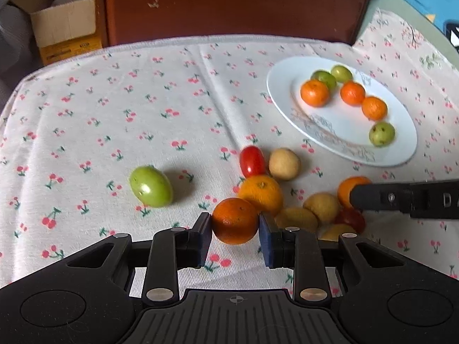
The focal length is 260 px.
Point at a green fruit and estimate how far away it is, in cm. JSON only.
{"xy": [152, 187], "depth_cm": 17.3}
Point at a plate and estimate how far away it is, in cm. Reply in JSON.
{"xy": [339, 127], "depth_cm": 27.7}
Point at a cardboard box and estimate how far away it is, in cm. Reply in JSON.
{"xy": [65, 31], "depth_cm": 35.4}
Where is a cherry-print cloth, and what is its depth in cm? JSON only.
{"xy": [179, 106], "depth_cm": 26.5}
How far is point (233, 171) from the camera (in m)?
0.219
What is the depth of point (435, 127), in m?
0.331
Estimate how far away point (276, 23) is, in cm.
38.0
